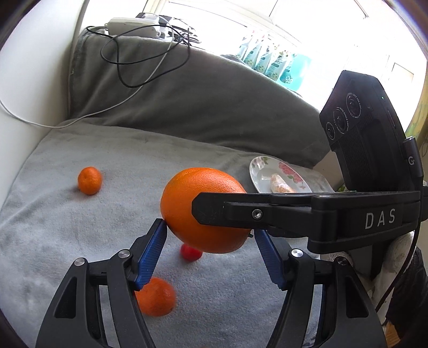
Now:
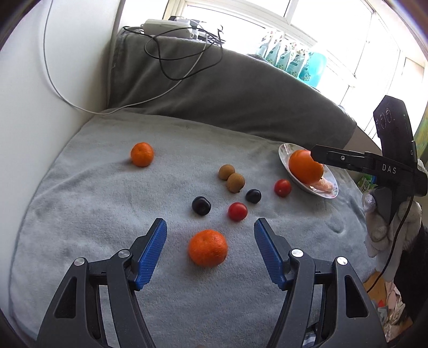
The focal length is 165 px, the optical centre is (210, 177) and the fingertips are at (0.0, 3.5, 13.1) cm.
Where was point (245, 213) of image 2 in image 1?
[198, 254]
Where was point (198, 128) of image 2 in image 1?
[158, 142]
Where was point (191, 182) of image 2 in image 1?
[141, 213]
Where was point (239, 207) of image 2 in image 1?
[191, 248]
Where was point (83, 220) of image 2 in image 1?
[36, 257]
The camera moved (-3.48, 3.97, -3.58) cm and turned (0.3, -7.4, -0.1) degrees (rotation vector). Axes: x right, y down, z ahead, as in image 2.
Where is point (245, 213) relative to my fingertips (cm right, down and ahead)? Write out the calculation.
Same point in image 1: (198, 254)
Lens distortion: too large to triangulate
Estimated depth ≈ 20.5 cm
Right of the camera = (x − centre x) × depth ÷ focal length = (245 − 210) × 20.5 ÷ 165 = 4.3 cm
Down from the camera = (y − centre y) × depth ÷ focal length = (213 − 177) × 20.5 ÷ 165 = 4.5 cm
Offset = (right, down, depth) − fingertips = (4.3, 4.5, 20.5) − (0.0, 3.5, 13.1) = (4.3, 1.0, 7.4) cm
Between the fingers? no
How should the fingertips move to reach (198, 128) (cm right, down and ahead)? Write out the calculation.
Same point in image 1: (158, 142)
Lens distortion: too large to triangulate
Estimated depth ≈ 35.3 cm
Right of the camera ≈ -2.6 cm
Down from the camera ≈ -10.9 cm
Offset = (right, down, depth) − fingertips = (-2.6, -10.9, 35.3) − (0.0, 3.5, 13.1) = (-2.6, -14.4, 22.2) cm
Between the fingers? no
